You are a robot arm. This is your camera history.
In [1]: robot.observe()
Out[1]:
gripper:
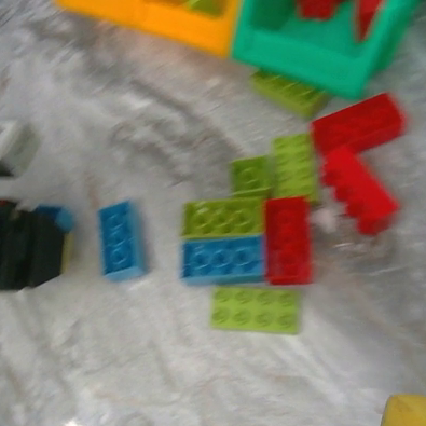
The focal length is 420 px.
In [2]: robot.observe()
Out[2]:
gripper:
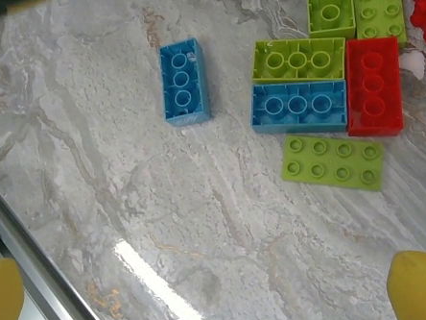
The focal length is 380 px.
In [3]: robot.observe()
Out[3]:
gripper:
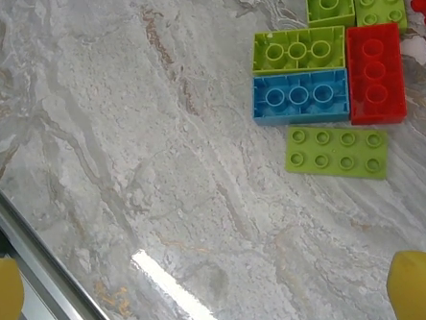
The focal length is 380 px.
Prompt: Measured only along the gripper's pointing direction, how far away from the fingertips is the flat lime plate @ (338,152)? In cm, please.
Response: 15.0

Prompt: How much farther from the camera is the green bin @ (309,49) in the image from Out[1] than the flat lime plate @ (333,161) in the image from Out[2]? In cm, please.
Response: 8.0

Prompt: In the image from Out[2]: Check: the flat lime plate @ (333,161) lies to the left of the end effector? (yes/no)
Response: No.

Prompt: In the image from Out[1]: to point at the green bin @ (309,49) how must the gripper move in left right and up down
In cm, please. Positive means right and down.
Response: (11.1, -8.2)

